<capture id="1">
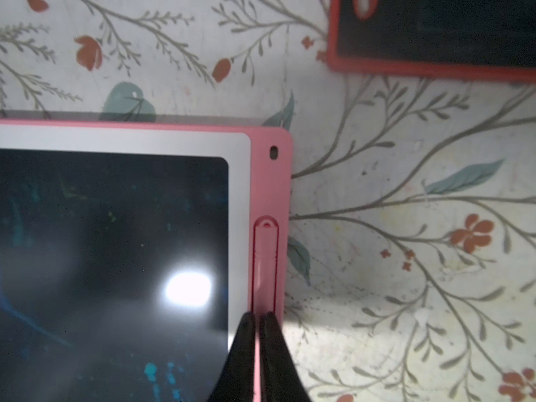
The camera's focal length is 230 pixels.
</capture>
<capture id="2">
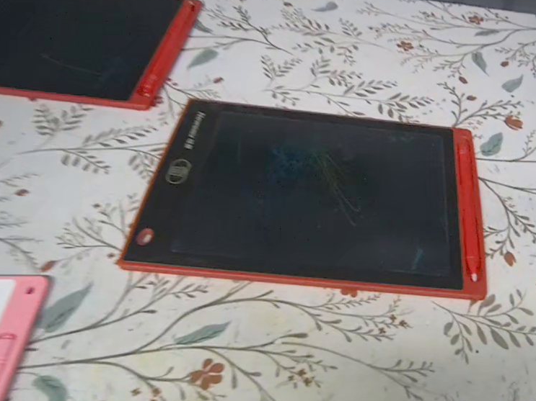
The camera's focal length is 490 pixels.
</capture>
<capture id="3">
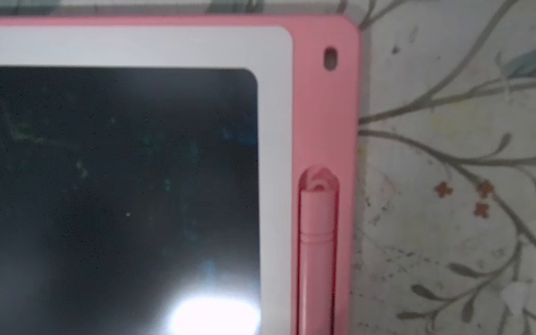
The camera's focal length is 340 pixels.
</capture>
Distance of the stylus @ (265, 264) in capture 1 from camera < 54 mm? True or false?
False.
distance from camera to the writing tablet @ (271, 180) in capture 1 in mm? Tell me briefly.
About 85 mm.
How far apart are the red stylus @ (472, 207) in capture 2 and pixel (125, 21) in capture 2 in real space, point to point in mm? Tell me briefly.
334 mm or so.
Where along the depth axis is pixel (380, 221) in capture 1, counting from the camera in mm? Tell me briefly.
That's 94 mm.
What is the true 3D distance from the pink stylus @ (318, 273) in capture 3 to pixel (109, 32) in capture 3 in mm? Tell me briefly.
Estimated: 75 mm.
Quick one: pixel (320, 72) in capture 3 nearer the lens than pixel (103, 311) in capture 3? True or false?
True.
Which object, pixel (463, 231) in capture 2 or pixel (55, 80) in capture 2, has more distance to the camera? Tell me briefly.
It's pixel (55, 80) in capture 2.
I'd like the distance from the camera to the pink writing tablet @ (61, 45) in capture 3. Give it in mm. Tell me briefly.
I'd estimate 96 mm.
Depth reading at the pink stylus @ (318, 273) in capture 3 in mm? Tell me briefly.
That's 87 mm.
